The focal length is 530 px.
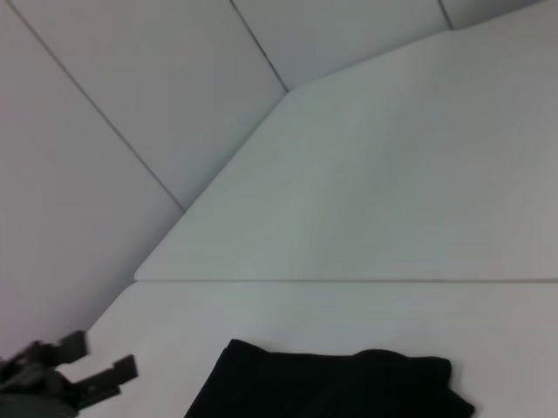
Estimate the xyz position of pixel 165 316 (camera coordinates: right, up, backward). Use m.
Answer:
(-0.165, -0.147, -0.737)

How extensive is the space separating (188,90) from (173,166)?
0.16 m

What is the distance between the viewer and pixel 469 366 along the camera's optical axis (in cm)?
40.0

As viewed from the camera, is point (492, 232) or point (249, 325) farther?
point (249, 325)

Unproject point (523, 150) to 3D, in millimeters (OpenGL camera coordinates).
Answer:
(255, 65, -567)

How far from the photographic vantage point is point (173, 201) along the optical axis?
1.04m

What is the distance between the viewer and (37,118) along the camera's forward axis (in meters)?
0.87

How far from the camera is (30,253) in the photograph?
856 millimetres

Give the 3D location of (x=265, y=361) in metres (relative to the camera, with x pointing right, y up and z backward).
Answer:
(-0.019, -0.151, -0.531)

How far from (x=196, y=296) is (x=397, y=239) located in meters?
0.30

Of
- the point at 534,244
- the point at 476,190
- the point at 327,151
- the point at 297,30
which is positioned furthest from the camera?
the point at 297,30

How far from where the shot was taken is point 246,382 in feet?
1.71

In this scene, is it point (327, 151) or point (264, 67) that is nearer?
point (327, 151)

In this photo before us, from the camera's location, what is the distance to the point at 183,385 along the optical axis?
0.59 metres

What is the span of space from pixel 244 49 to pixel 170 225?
42.9 cm

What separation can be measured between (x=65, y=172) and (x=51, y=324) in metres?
0.25

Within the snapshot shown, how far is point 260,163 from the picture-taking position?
3.242ft

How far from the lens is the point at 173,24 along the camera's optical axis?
1043mm

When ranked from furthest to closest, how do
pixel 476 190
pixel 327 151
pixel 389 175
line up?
pixel 327 151
pixel 389 175
pixel 476 190

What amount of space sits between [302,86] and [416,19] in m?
0.32

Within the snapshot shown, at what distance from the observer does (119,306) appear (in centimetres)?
85.2
